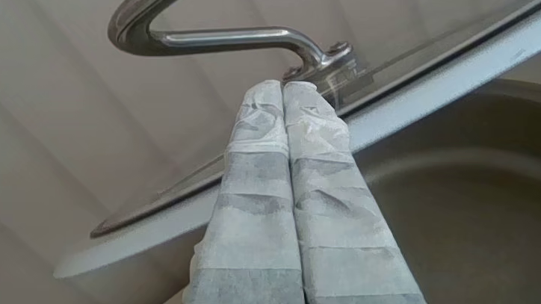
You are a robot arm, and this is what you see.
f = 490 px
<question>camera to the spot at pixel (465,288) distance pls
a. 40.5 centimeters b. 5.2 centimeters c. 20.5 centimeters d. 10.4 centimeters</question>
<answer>a</answer>
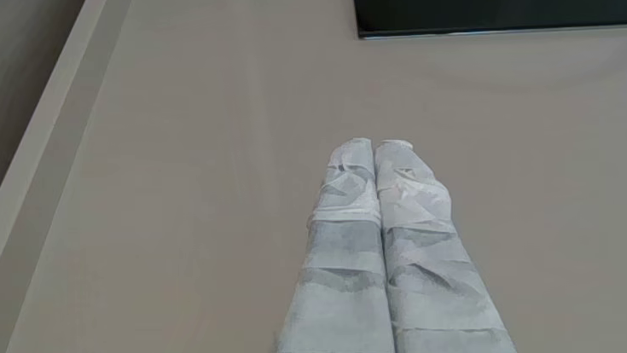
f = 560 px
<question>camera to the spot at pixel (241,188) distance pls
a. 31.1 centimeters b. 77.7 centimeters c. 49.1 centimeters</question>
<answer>a</answer>
